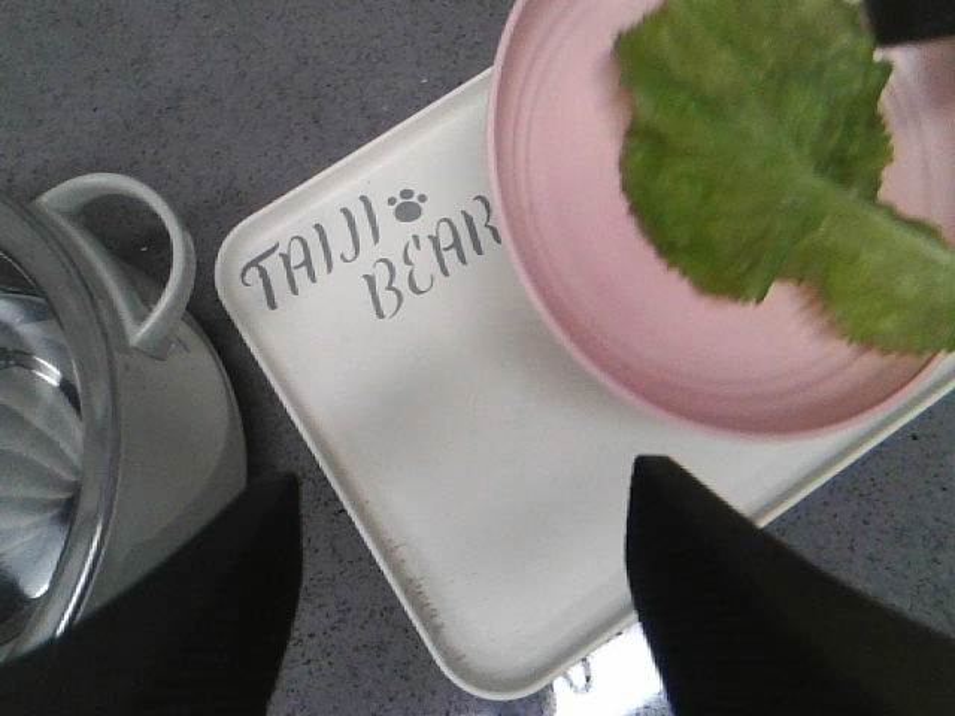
(1) Tell me whether the pink plate at pixel <764, 369> is left or right of the tray at pixel <475, 454> in the image.
[a] left [b] right
Solution: [b]
(2) For the tray at pixel <475, 454> to reach the pot at pixel <124, 448>, which depth direction relative to the camera is needed: farther or closer?
[a] closer [b] farther
Solution: [a]
(3) From the camera's viewpoint, is the gripper to the left of the pot at pixel <124, 448>?
[a] Yes [b] No
Solution: [b]
(4) Hey, if I nudge the gripper 21 cm forward, are the fingertips going to end up past the pink plate at pixel <764, 369>?
[a] Yes [b] No
Solution: [a]
